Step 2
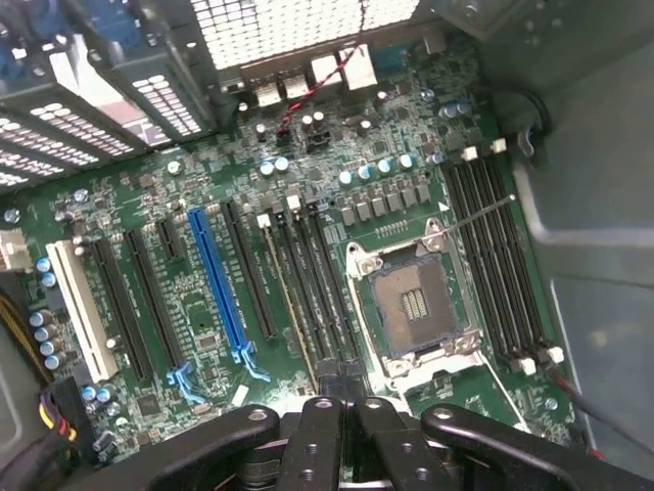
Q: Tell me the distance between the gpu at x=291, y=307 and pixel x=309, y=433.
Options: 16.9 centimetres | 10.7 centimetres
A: 16.9 centimetres
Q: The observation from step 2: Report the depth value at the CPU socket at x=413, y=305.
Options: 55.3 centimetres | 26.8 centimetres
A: 26.8 centimetres
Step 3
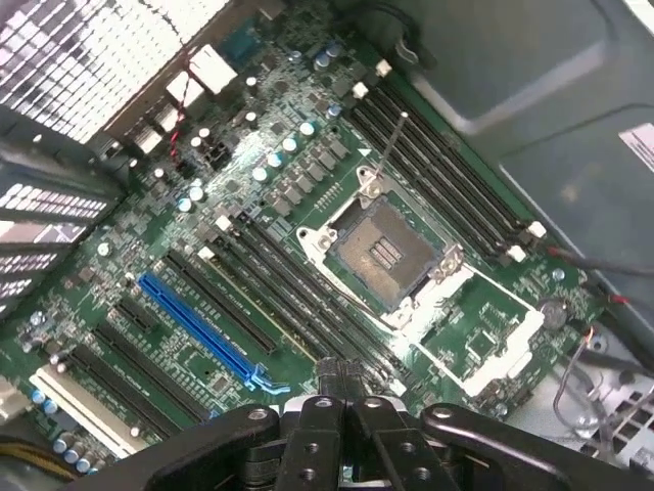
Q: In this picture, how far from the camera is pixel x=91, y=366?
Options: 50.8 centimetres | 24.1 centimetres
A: 24.1 centimetres
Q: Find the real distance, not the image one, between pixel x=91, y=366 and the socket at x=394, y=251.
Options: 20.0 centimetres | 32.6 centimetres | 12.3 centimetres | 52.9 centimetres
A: 20.0 centimetres
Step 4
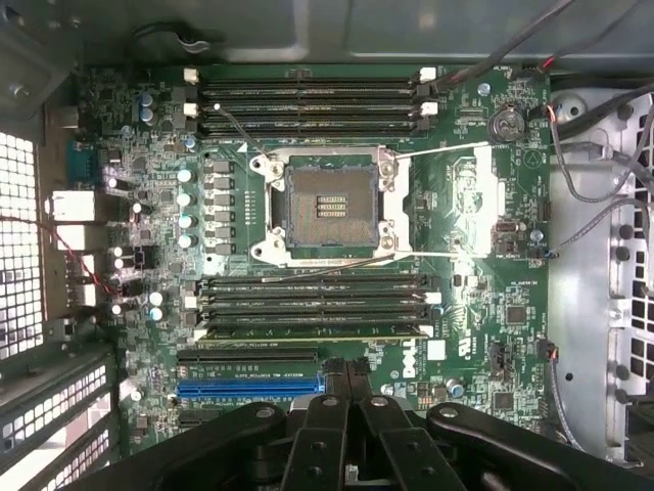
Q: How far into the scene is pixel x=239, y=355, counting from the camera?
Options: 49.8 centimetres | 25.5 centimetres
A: 25.5 centimetres
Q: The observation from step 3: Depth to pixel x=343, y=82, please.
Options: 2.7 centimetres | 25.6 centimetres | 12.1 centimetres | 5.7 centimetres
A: 25.6 centimetres
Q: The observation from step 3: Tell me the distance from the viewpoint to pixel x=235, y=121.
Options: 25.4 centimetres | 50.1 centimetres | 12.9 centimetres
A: 25.4 centimetres
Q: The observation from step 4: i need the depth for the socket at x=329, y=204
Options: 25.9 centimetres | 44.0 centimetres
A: 25.9 centimetres
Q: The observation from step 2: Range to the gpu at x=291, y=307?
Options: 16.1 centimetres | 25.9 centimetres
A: 25.9 centimetres
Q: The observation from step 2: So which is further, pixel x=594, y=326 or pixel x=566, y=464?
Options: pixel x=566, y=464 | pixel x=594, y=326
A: pixel x=594, y=326
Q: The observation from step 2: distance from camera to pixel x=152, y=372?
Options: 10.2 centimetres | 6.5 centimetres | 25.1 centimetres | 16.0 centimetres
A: 25.1 centimetres
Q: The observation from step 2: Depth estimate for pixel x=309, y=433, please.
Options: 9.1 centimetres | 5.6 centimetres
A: 9.1 centimetres
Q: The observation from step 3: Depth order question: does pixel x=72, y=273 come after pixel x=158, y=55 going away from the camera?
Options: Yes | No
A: Yes
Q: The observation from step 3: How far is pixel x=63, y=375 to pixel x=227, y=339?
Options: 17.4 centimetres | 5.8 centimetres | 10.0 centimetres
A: 10.0 centimetres
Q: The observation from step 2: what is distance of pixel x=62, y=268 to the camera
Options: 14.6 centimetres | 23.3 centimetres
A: 23.3 centimetres
